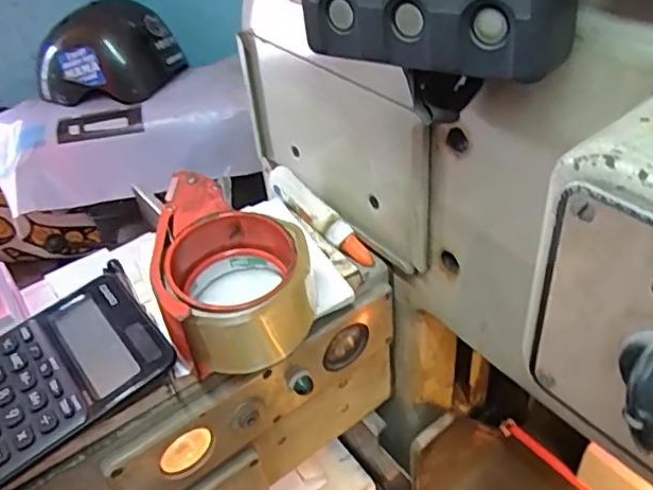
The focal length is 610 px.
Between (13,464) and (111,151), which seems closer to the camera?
(13,464)

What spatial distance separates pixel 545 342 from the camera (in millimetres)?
252

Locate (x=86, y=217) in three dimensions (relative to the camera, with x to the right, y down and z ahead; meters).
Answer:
(-0.486, -0.055, 1.236)

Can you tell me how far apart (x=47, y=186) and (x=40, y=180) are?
1.3 centimetres

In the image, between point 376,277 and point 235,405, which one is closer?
point 235,405

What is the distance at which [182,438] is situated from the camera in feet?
1.33

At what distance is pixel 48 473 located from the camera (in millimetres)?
363

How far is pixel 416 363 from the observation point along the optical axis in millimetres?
537

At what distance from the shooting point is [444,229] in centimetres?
40.0

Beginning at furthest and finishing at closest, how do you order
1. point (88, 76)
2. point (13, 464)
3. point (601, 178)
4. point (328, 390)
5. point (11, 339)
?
point (88, 76)
point (328, 390)
point (11, 339)
point (13, 464)
point (601, 178)

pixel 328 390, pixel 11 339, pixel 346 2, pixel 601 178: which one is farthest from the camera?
pixel 328 390

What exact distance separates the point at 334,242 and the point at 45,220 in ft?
3.07

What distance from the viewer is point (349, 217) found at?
1.644 ft

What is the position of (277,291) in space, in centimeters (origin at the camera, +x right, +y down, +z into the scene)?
(-2.9, 2.6, 35.6)

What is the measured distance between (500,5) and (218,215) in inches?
9.00

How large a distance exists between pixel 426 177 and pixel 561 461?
398 mm

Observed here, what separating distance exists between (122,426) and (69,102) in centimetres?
76.7

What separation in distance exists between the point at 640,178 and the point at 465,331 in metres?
0.26

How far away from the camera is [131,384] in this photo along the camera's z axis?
359 millimetres

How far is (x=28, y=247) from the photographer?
1.27 meters

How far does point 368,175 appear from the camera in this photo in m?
0.50

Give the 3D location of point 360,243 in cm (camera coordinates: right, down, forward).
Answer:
(2.7, -0.1, 47.6)
